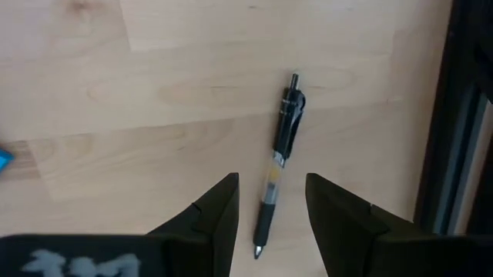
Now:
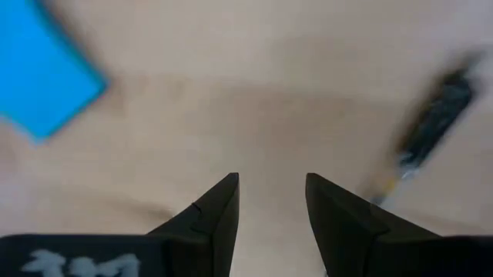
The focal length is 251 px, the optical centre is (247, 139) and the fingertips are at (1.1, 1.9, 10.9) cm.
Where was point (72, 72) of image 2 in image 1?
out of view
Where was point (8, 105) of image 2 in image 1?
out of view
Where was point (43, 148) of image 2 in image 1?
out of view
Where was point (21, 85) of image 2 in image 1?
out of view
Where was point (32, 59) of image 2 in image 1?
out of view
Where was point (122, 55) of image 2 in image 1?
[19, 127]
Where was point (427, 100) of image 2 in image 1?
[277, 109]
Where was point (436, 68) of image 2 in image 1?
[277, 87]
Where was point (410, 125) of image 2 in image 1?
[274, 127]
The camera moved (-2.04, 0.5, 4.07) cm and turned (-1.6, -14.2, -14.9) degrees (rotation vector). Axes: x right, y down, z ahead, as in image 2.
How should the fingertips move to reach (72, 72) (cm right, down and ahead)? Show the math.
Match in image 1: out of view, so can't triangulate
Estimated depth ≈ 15.4 cm
Right of the camera ≈ -10.9 cm
Down from the camera ≈ -4.2 cm
From the fingertips = (right, down, depth) − fingertips = (-10.9, -4.2, 15.4) − (1.1, 1.9, 10.9) = (-12.0, -6.1, 4.5) cm
Would closing now pinch that exact spot? no
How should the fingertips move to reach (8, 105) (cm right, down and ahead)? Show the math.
Match in image 1: out of view, so can't triangulate
Estimated depth ≈ 17.4 cm
Right of the camera ≈ -16.8 cm
Down from the camera ≈ -2.4 cm
From the fingertips = (right, down, depth) − fingertips = (-16.8, -2.4, 17.4) − (1.1, 1.9, 10.9) = (-17.9, -4.3, 6.5) cm
Would closing now pinch that exact spot? no
